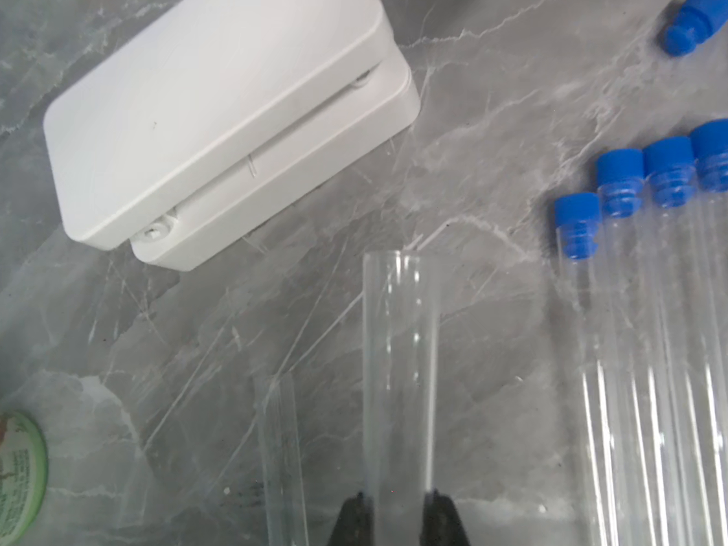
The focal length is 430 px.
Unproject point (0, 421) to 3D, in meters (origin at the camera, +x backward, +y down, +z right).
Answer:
(-0.230, 0.067, -0.174)

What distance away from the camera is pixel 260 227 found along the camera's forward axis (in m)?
0.21

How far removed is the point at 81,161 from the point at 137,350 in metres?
0.09

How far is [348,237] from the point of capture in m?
0.19

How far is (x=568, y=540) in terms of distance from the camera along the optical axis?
14.1cm

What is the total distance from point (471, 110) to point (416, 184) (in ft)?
0.12

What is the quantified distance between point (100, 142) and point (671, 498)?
237 mm

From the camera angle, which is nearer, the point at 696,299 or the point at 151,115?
the point at 696,299

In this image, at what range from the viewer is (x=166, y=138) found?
168mm

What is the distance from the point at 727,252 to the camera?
137 millimetres

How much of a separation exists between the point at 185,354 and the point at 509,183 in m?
0.16

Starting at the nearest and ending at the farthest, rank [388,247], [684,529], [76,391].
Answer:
[684,529] → [388,247] → [76,391]

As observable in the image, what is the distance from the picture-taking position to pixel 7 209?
281mm

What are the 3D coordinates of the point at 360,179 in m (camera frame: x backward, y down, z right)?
(-0.196, -0.039, -0.001)

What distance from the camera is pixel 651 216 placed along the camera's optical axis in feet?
0.48

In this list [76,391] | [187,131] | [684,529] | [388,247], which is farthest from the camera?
[76,391]

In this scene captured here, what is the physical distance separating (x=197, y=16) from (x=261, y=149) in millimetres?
50

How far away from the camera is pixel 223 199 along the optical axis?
191 millimetres

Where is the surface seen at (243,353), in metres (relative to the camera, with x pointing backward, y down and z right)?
(-0.202, 0.034, -0.053)

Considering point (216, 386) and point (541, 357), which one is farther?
point (216, 386)

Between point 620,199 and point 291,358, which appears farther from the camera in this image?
point 291,358

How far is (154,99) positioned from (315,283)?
0.09 metres

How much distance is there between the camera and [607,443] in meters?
0.14
